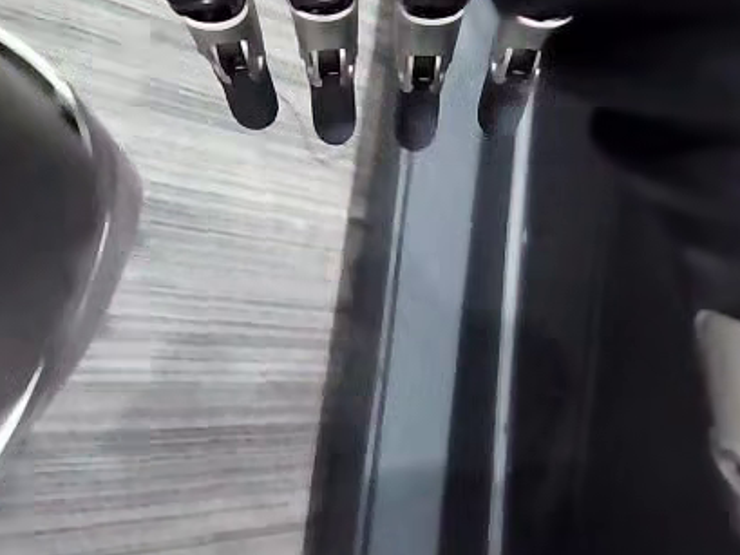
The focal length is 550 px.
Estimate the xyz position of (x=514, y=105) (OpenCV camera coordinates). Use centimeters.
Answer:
(4.0, -4.7, 14.8)

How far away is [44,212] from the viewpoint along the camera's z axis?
216 millimetres

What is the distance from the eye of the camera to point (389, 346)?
616 millimetres

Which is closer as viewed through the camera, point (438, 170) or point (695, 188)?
point (695, 188)

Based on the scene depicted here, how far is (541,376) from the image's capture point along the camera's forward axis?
0.705 meters

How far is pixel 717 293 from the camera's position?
0.087 meters

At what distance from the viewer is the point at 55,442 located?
0.585 m

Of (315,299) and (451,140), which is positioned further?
(315,299)

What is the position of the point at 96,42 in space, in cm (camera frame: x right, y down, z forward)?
(-28.4, -24.6, 59.0)

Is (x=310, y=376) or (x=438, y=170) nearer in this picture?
(x=438, y=170)

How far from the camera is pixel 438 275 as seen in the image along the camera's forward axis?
62.4 centimetres

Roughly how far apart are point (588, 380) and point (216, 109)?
23.35 inches

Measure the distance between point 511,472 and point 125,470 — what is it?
1.451ft

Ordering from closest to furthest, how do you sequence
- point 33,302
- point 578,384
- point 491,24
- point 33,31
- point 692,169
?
1. point 692,169
2. point 33,302
3. point 33,31
4. point 491,24
5. point 578,384

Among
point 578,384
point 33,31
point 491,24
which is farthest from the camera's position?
point 578,384

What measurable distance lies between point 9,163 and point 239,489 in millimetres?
566

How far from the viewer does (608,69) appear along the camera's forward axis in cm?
7.0

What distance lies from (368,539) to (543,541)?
0.259m

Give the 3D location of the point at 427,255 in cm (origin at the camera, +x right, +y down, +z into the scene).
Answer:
(6.6, -2.5, 61.6)

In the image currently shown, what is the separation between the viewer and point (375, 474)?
0.590 metres

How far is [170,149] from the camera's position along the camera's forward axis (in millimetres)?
627

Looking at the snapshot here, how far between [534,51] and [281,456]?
654mm
